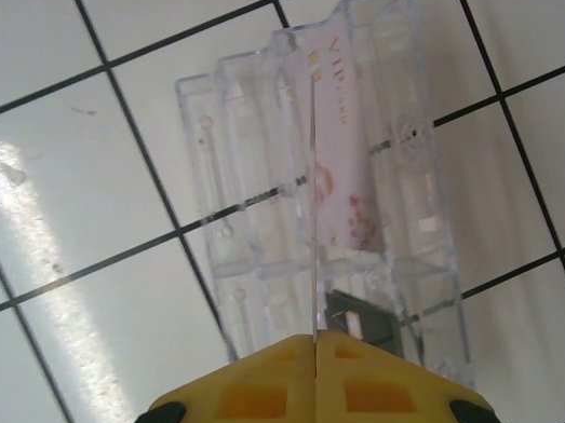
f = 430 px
[request] What's the z-distance of the pale pink face marked VIP located at (346, 151) from the camera? Measure in millimeters. Digits only.
[reply] 160
[request] Let me know the depth of point (473, 326). Measure in millimeters. Digits only.
[reply] 247
[request] From the camera, how far is point (80, 166)? Measure in millimeters. Digits only.
[reply] 240
[request] From this vantage point, how far off is point (458, 131)? Measure in millimeters. Digits only.
[reply] 239
[request] From this vantage point, how far off is point (242, 220)? Measure in millimeters. Digits only.
[reply] 242
[request] Where along the depth axis is point (512, 327), counting from the camera? Measure in millimeters. Digits only.
[reply] 248
